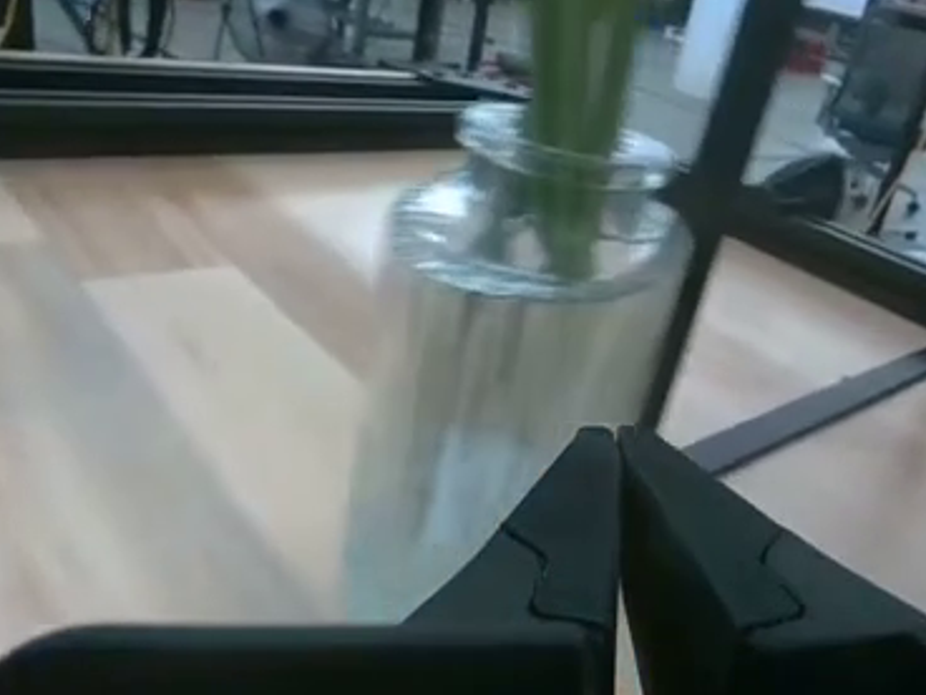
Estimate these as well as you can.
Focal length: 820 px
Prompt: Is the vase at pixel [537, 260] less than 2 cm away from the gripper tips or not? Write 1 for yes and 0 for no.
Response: 0

